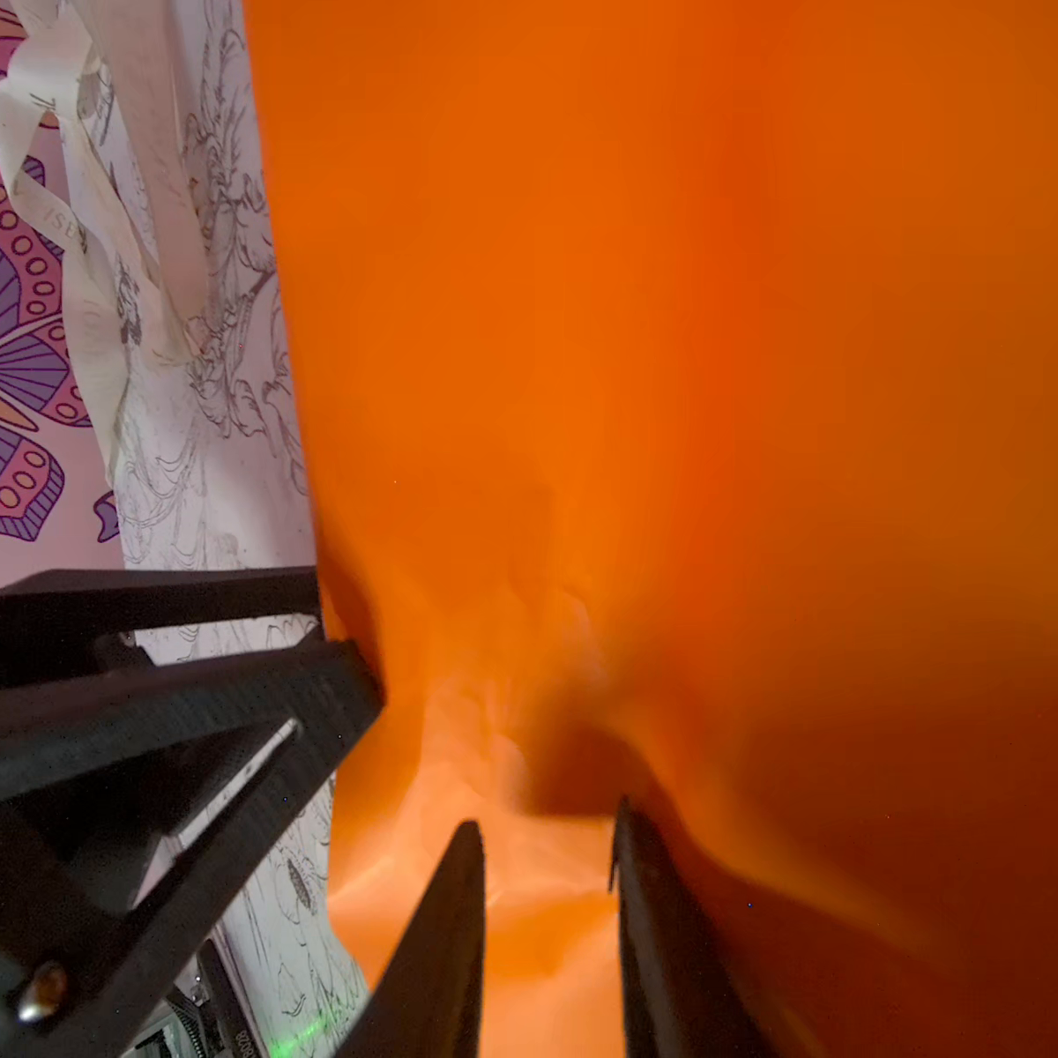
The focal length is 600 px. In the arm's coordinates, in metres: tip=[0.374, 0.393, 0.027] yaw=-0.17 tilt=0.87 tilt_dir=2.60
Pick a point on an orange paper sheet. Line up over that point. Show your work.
Orange paper sheet: at (854, 350)
Going straight down, the gripper lands at: (559, 842)
Gap right in the picture ≈ 0.039 m
Gap up in the picture ≈ 0.072 m
Picture right, in the arm's axes = (cos(yaw), sin(yaw)) = (cos(-0.17), sin(-0.17)) = (0.986, -0.169)
Picture up, in the arm's axes = (-sin(yaw), cos(yaw)) = (0.169, 0.986)
Move = gap right × picture right + gap up × picture up = 0.039 × (0.986, -0.169) + 0.072 × (0.169, 0.986) = (0.051, 0.064) m
Target = tip + move = (0.374, 0.393) + (0.051, 0.064) = (0.425, 0.457) m
Distance to move = √(0.051² + 0.064²) = 0.082 m
Lined up to begin with (within 0.02 m)? 0.082 ≥ 0.02, so no
